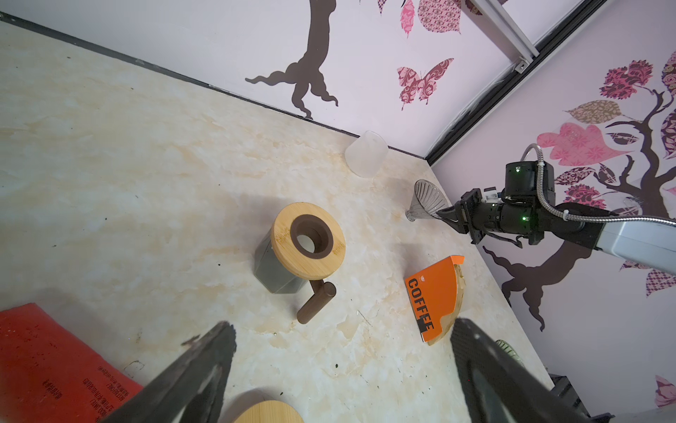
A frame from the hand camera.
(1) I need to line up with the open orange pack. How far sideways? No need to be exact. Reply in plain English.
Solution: It comes to 0.18 meters to the right.
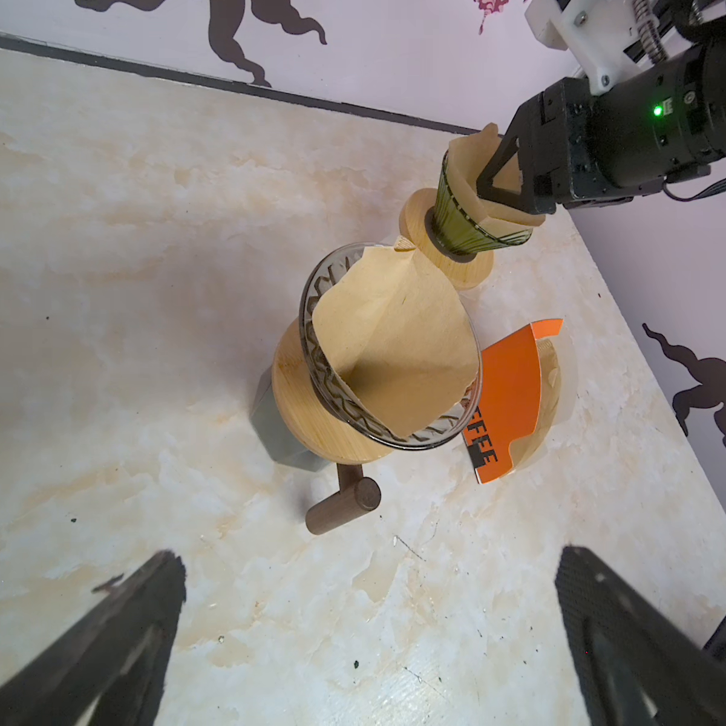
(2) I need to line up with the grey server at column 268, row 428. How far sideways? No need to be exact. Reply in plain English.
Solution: It comes to 0.08 meters to the left.
